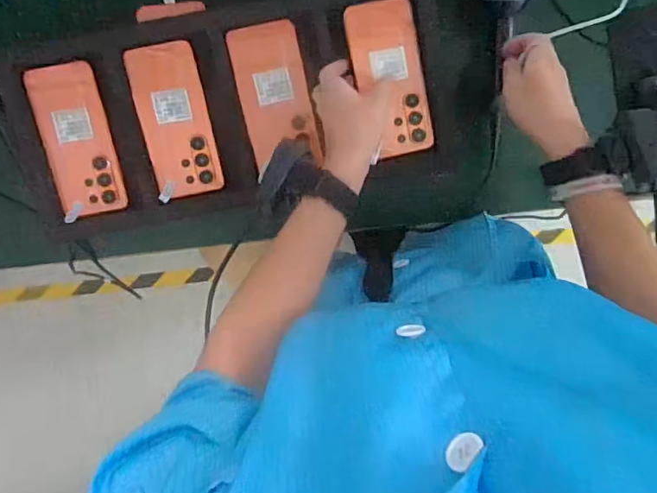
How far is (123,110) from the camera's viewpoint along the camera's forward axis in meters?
0.550

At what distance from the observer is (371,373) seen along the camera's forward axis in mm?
317

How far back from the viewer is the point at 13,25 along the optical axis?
54.1 centimetres

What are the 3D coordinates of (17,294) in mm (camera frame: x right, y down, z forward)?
(-861, 127, 1418)

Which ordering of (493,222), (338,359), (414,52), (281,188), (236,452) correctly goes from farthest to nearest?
(493,222) > (414,52) > (281,188) > (338,359) > (236,452)

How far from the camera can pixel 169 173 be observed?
56.7 centimetres

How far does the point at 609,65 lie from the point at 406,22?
0.288 m

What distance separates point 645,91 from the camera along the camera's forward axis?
0.608m

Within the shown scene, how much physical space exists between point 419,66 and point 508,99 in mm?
112

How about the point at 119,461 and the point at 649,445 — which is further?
the point at 119,461

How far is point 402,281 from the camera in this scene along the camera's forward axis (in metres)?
0.523

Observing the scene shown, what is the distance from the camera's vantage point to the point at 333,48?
0.527m

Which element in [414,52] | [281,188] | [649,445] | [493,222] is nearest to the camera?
[649,445]

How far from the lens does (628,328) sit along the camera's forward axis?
0.317 metres

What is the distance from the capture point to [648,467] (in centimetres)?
22.7

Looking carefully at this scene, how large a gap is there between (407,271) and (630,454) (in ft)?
1.042

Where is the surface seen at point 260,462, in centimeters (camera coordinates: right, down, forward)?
(-3.8, 12.0, 29.2)

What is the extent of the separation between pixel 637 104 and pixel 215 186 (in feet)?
1.805

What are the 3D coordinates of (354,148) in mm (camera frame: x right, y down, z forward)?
(26, -96, 466)

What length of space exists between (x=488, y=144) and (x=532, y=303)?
299 mm

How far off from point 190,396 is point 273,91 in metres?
0.337

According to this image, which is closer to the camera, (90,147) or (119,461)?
(119,461)

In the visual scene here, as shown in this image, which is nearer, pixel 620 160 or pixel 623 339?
pixel 623 339
